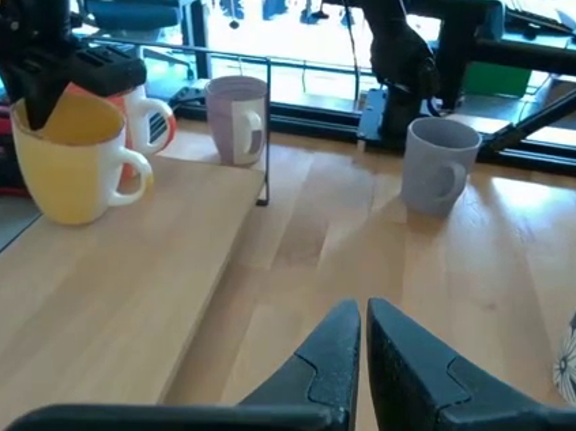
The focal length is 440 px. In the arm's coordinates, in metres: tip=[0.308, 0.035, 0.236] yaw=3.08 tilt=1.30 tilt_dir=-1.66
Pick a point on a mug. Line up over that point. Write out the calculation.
Mug: pixel (76, 161)
Going straight down, the gripper lands: below the picture
Error right in the picture ≈ -0.208 m
Error up in the picture ≈ 0.263 m
Picture right, in the arm's axes = (cos(yaw), sin(yaw)) = (cos(3.08), sin(3.08)) = (-0.998, 0.062)
Picture up, in the arm's axes = (-sin(yaw), cos(yaw)) = (-0.062, -0.998)
Move = error right × picture right + error up × picture up = -0.208 × (-0.998, 0.062) + 0.263 × (-0.062, -0.998) = (0.191, -0.275) m
Target = tip + move = (0.308, 0.035) + (0.191, -0.275) = (0.499, -0.240) m
Length of the move = √(0.191² + (-0.275)²) = 0.335 m
Lined up before the move (within 0.02 m)? 0.335 ≥ 0.02, so no
